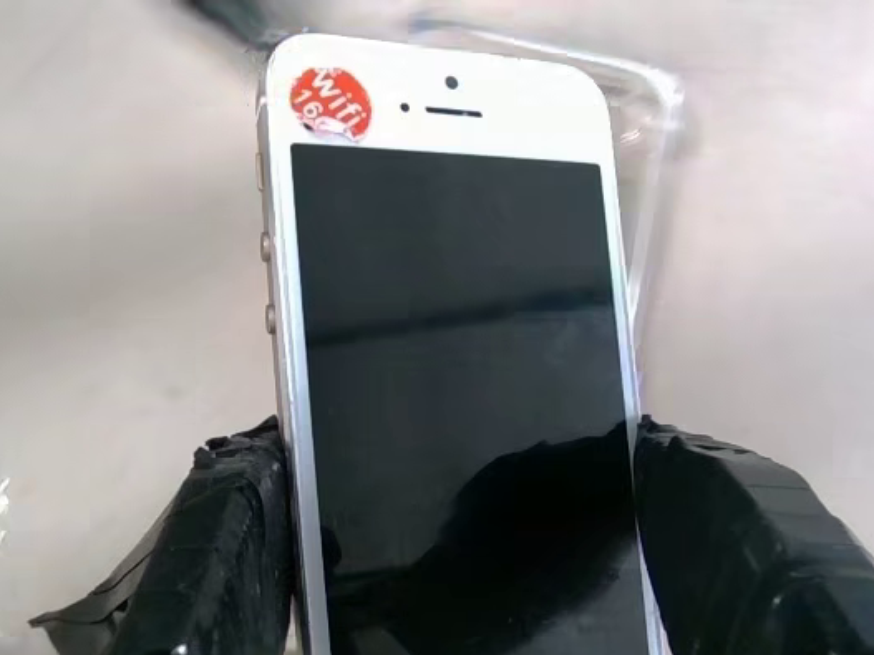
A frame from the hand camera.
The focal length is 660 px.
Question: Could you tell me the width of the red sticker? A rough figure will do.
Answer: Looks like 0.01 meters.

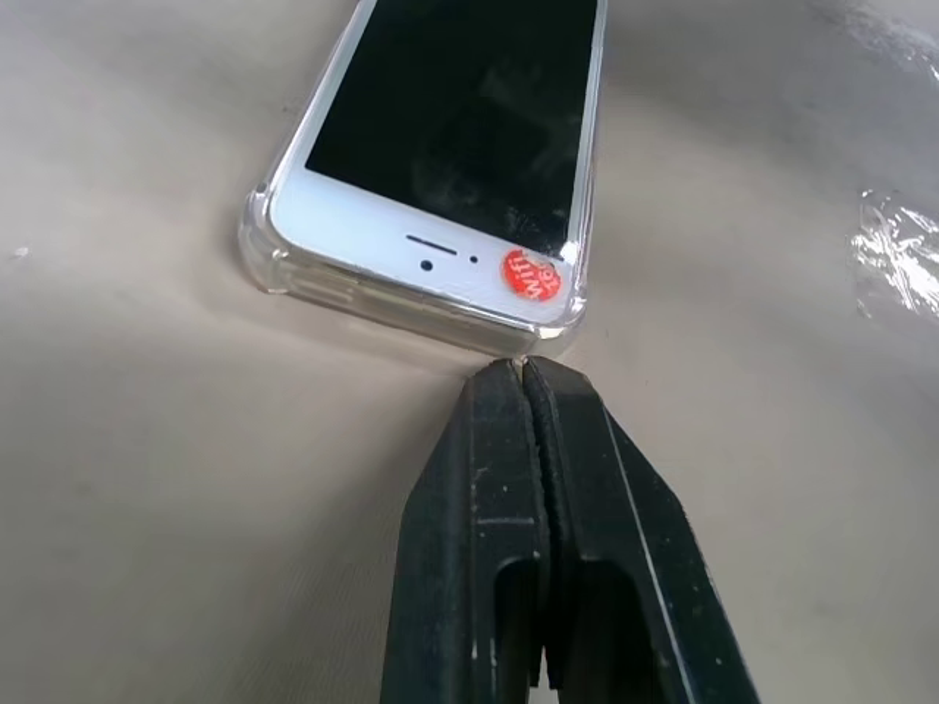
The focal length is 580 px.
Question: Could you tell me the width of the round red sticker? A rough figure will do.
Answer: Looks like 0.01 meters.

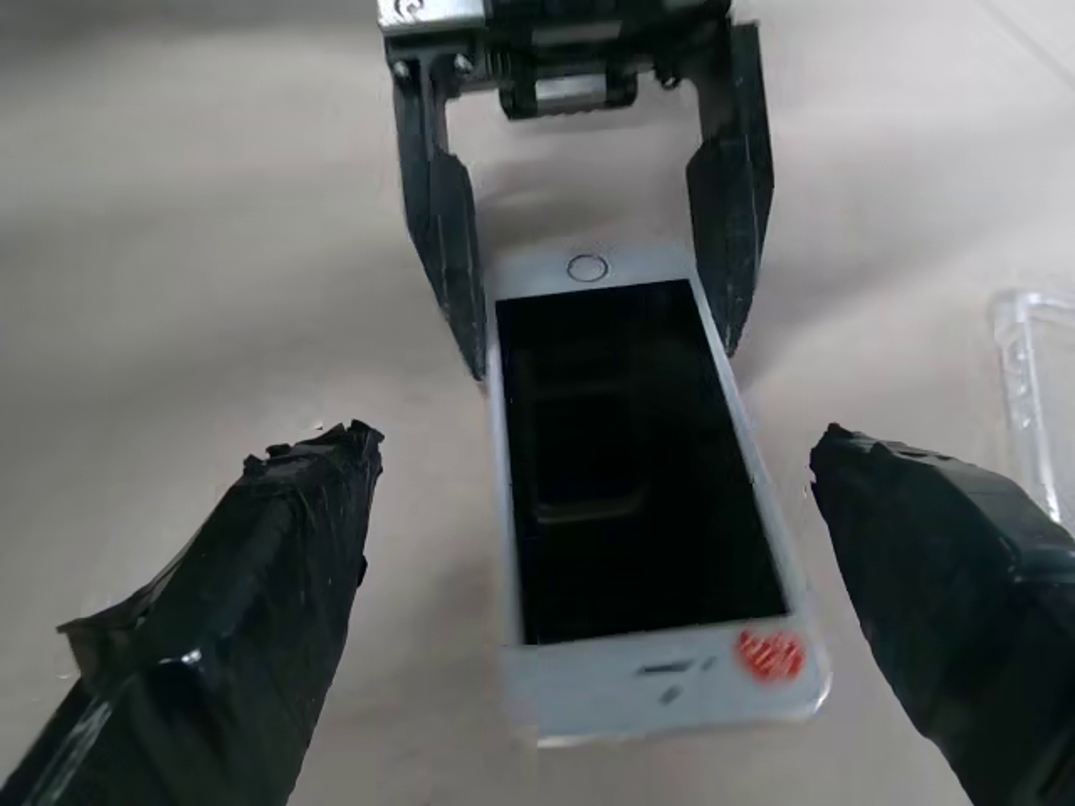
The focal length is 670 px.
Question: Could you tell me the width of the white smartphone? A rough figure will do.
Answer: Looks like 0.05 meters.

